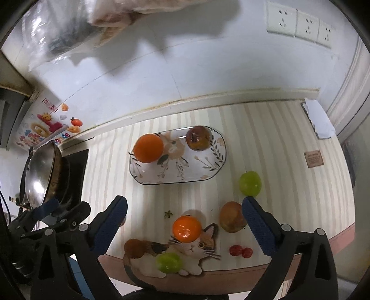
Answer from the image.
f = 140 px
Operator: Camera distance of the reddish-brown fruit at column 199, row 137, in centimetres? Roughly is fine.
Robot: Approximately 34 centimetres
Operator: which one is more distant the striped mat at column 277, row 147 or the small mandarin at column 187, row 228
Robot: The striped mat
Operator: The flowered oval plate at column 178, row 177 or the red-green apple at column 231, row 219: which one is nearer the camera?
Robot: The red-green apple
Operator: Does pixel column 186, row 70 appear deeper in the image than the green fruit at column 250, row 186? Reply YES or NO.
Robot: YES
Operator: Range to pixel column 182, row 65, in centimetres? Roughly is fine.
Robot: Approximately 32 centimetres
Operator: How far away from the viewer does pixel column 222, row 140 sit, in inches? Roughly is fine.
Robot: Approximately 14 inches
